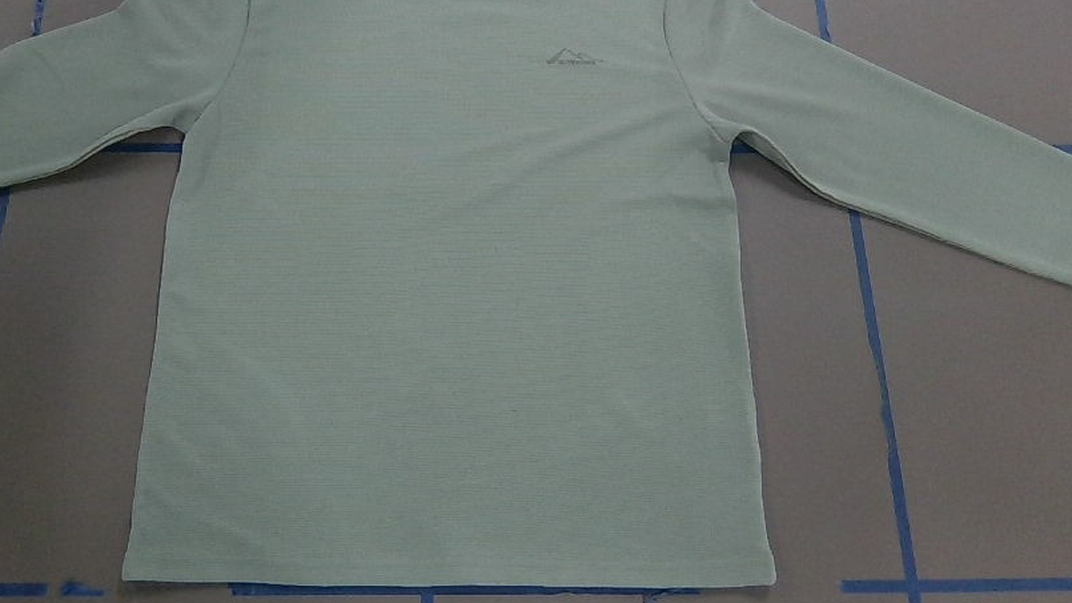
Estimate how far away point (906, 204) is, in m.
0.88
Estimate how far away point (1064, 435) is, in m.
0.81
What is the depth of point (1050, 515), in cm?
78.8
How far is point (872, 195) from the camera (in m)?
0.88
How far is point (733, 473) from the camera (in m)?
0.79
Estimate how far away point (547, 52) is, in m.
0.94
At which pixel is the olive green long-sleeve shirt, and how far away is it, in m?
(452, 281), 0.852 m
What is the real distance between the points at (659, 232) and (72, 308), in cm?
53.9
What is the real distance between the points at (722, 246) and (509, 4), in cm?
33.0
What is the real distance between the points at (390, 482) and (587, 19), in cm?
50.0
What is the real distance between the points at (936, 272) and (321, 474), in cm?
58.7
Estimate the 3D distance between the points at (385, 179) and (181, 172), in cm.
19.1
